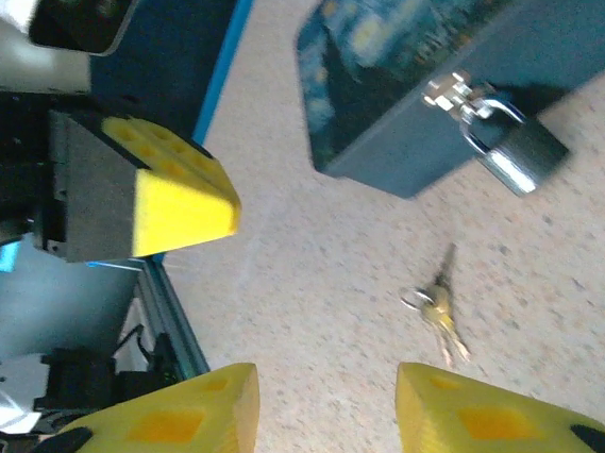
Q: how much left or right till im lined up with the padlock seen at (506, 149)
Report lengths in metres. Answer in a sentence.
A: The horizontal offset in the image from the tool tip to the padlock seen at (506, 149) is 0.087 m right.
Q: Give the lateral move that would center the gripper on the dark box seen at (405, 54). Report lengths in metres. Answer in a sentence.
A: In the left-right direction, the dark box seen at (405, 54) is displaced from the claw by 0.038 m right.
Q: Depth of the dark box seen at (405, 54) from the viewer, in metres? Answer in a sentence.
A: The depth of the dark box seen at (405, 54) is 0.197 m.
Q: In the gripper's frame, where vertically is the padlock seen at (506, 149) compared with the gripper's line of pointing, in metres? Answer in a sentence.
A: Aligning the fingers with the padlock seen at (506, 149), as seen in the wrist camera, takes a vertical move of 0.019 m up.
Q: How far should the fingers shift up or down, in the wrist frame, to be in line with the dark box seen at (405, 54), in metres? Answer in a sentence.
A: Measured in the wrist cam image, the dark box seen at (405, 54)'s vertical distance from the end effector's aim line is 0.059 m up.
